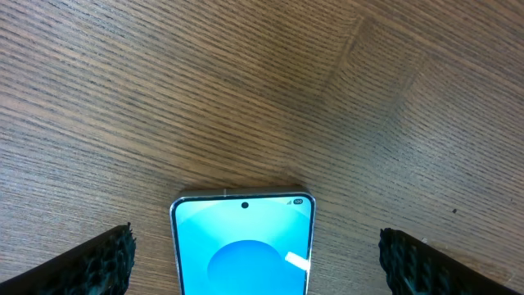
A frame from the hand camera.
tool tip to the phone = 4 cm.
